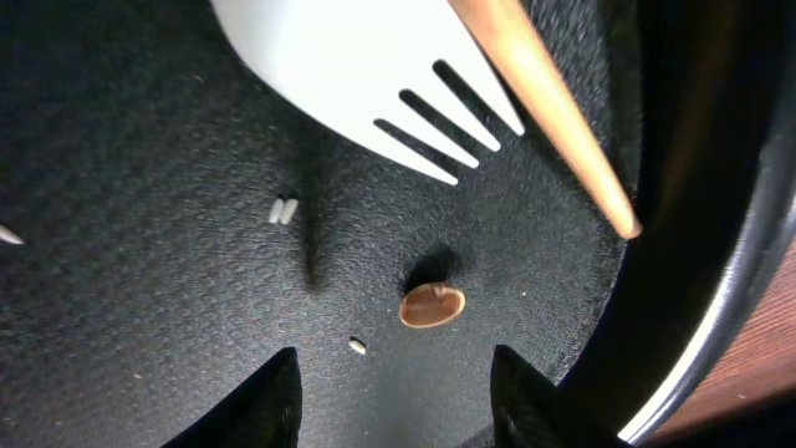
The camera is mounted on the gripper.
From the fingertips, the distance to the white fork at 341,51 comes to 6.9 cm.
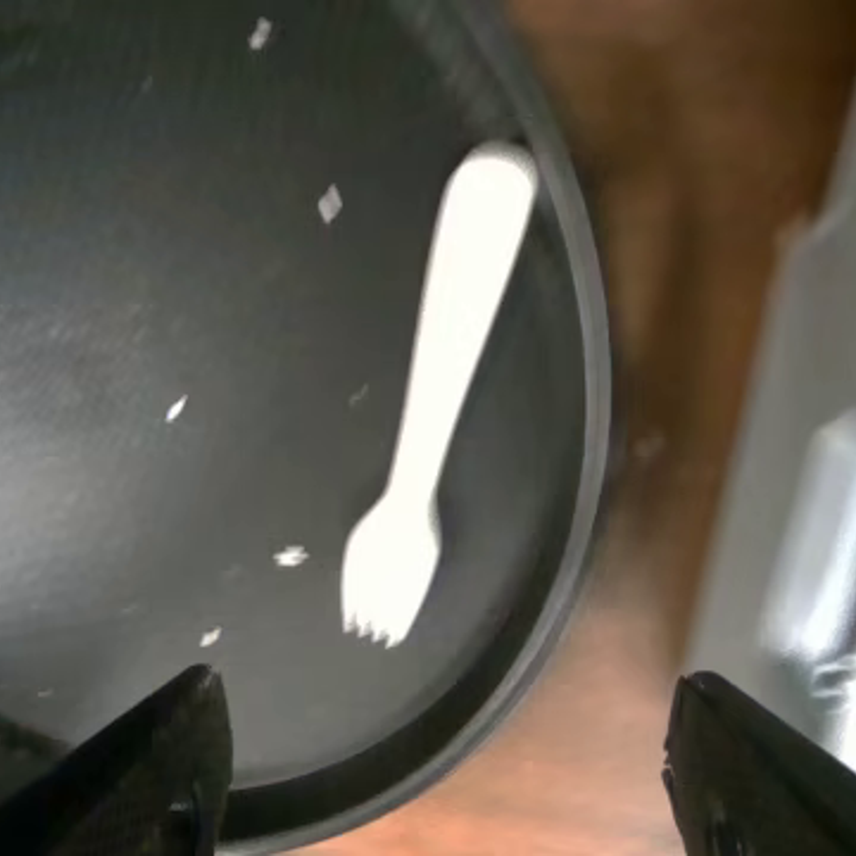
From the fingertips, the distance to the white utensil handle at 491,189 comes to 15.7 cm.
